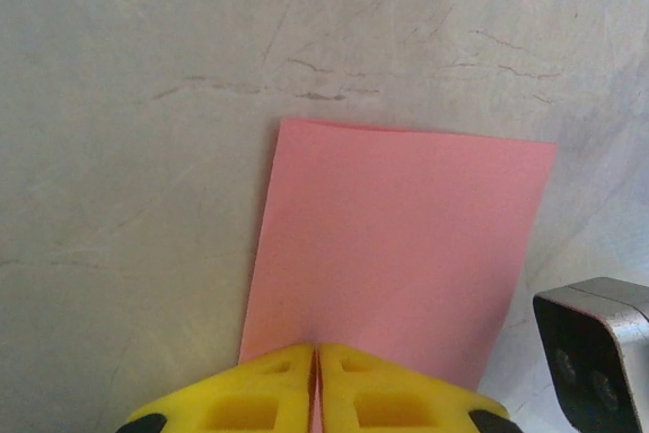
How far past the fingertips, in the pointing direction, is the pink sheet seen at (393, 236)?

1.4 centimetres.

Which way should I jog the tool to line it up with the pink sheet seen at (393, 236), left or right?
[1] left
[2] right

2

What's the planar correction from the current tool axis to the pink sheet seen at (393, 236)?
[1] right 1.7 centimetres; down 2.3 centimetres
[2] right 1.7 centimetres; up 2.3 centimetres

2

